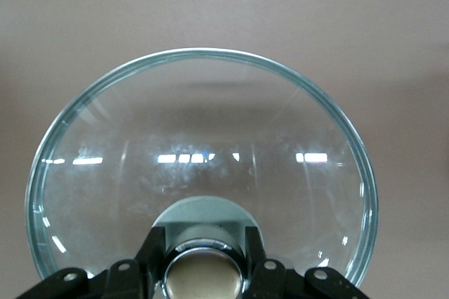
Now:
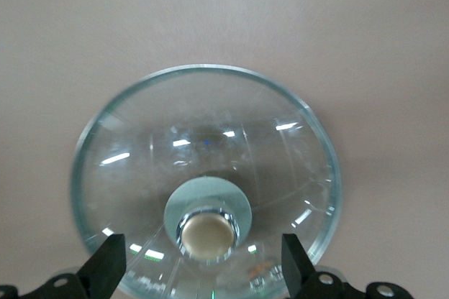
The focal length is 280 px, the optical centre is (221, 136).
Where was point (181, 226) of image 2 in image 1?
moved
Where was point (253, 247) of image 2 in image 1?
hidden
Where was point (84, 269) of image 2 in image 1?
on the gripper
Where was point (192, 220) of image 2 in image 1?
moved
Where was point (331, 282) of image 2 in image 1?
on the gripper
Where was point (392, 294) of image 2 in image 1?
on the gripper
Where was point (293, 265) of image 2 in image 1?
on the gripper
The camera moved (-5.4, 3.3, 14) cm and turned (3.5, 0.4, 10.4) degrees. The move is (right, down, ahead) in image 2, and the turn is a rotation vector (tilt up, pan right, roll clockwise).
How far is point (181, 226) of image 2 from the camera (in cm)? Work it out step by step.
In image 1: it moved, so can't triangulate
Estimated depth ≈ 21.3 cm
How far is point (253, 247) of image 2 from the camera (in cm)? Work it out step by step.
In image 1: hidden, so can't triangulate
Estimated depth ≈ 26.4 cm
